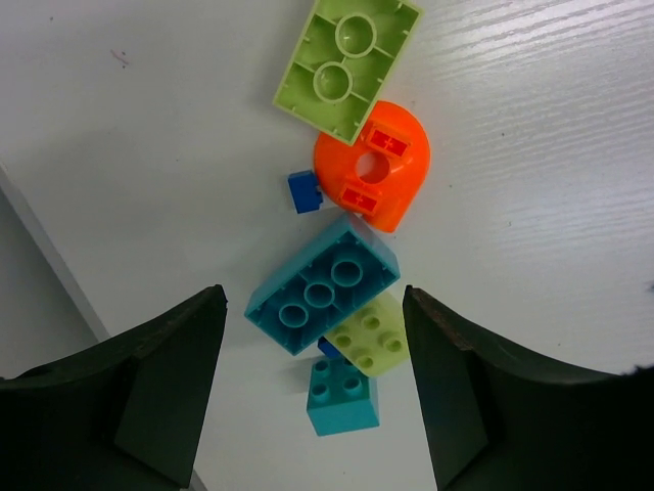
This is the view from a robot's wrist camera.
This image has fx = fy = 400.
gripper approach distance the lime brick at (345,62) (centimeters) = 5.0
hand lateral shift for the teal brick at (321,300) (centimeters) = right 0.3
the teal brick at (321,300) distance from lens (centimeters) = 17.1
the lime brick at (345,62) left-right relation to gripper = right
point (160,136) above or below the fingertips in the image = above
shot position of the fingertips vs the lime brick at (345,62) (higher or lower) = lower
